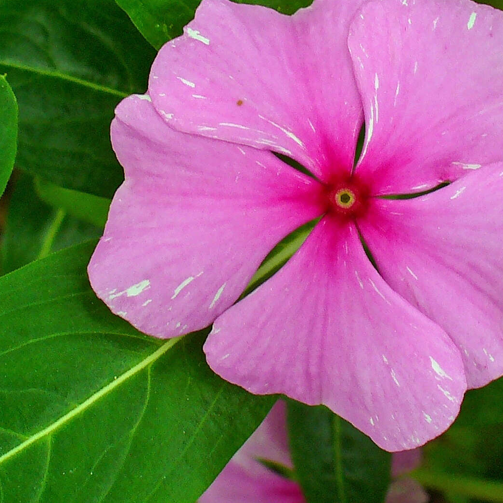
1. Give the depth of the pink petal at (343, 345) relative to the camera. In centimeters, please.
10 cm
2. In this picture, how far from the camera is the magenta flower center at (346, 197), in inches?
4 in
